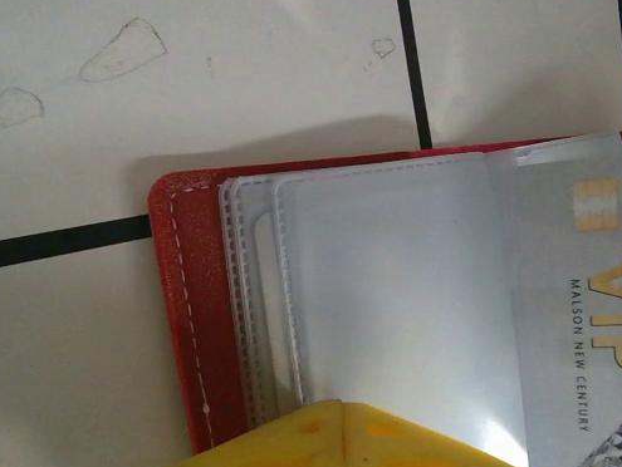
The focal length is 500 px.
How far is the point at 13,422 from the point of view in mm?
76

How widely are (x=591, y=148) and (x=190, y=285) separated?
9.9 centimetres

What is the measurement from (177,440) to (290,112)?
0.066 metres

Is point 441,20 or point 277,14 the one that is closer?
point 277,14

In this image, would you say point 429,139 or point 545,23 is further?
point 545,23

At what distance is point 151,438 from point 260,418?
0.062ft

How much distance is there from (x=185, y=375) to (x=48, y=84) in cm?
5.2

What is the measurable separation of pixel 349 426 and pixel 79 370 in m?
0.045

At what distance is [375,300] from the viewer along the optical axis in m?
0.095

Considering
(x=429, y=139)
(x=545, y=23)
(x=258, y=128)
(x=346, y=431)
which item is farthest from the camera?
(x=545, y=23)

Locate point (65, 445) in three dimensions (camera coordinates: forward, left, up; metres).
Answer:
(0.079, 0.039, -0.034)

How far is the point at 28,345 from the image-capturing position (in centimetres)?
7.7

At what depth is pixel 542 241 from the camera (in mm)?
108

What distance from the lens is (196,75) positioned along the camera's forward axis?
91 millimetres

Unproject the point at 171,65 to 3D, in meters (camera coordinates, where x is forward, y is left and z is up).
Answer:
(0.089, 0.025, 0.030)

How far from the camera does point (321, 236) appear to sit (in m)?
0.089

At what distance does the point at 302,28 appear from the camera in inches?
4.04

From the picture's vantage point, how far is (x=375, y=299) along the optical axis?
9.5cm

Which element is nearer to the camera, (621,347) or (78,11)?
(78,11)

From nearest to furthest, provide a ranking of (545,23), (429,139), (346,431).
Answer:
(346,431) → (429,139) → (545,23)

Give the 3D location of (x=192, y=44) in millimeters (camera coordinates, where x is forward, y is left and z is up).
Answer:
(91, 21, 34)

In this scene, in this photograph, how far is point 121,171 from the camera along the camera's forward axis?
0.277 feet

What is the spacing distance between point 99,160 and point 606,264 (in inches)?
3.95
